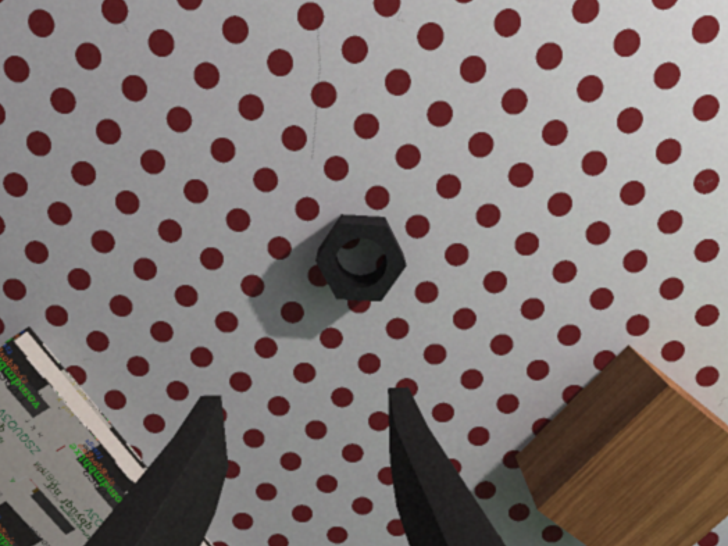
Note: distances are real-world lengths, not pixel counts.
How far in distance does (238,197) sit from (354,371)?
0.309 ft

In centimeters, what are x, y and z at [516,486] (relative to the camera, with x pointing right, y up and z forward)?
(7.3, -10.3, 31.0)

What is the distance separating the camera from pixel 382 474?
307mm

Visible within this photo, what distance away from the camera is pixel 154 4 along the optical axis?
0.791 feet

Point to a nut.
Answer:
[373,279]

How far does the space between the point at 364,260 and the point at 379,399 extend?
0.07 metres

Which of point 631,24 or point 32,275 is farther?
point 32,275

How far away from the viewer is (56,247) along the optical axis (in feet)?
0.89

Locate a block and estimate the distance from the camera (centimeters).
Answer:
[639,468], 26.2 centimeters

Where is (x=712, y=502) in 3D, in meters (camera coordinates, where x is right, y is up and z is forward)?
(0.143, -0.094, 0.268)

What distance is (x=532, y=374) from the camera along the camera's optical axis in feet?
0.96

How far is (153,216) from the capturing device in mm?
267

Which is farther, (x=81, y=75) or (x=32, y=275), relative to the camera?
(x=32, y=275)

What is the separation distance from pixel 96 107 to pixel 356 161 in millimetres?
108

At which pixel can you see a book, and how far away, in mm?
(11, 477), 287 mm

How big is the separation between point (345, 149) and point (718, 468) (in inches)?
7.83

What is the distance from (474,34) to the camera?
0.808 ft

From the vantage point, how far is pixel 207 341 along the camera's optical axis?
0.934ft

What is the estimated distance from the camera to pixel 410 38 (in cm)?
24.6
